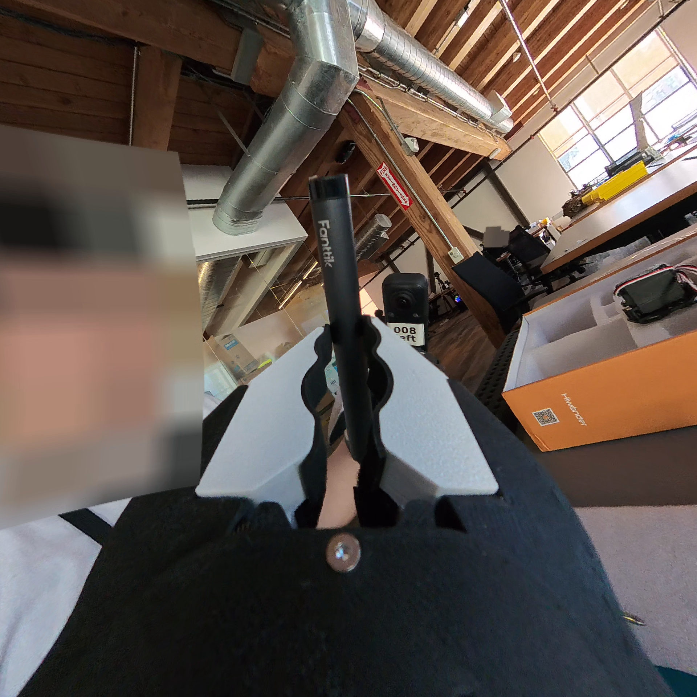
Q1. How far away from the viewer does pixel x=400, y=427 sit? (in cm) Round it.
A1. 8cm

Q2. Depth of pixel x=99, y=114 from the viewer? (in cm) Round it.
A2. 213cm

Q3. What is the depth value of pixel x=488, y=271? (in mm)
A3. 2033mm

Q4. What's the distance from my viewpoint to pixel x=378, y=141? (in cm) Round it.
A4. 256cm

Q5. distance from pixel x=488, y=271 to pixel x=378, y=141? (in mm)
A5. 1556mm

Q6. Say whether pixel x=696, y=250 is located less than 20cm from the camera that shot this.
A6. no

